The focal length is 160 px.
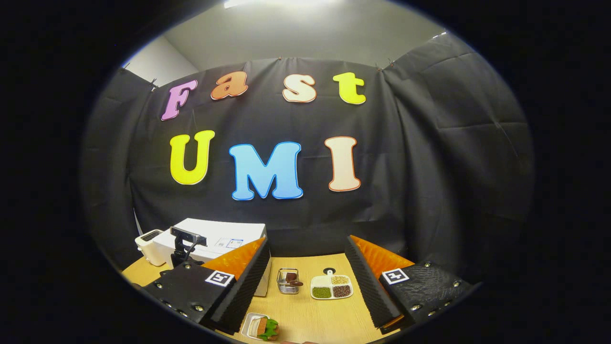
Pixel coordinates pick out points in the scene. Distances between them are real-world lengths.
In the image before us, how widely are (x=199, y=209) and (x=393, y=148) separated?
3.642ft

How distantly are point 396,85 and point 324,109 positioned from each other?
0.528 m

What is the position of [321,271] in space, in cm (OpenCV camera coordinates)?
(6.8, 48.7, 55.8)

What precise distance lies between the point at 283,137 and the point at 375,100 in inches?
24.52

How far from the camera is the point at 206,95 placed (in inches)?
24.69

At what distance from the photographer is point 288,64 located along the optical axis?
2.379 ft

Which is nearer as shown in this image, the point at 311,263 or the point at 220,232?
the point at 220,232

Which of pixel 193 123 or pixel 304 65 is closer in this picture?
pixel 193 123

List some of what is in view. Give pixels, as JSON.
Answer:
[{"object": "food", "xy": [265, 327]}]

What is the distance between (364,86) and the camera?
30.46 inches

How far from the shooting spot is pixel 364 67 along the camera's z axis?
0.767 m

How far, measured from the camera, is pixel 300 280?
0.495m

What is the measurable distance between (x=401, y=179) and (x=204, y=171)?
1025mm

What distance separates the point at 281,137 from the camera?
72.0cm

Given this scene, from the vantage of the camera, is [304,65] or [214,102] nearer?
[214,102]

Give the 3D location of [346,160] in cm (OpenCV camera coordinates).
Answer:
(20.4, -8.3, 76.3)

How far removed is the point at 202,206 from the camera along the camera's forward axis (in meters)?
0.645

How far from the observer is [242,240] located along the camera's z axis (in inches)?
17.65
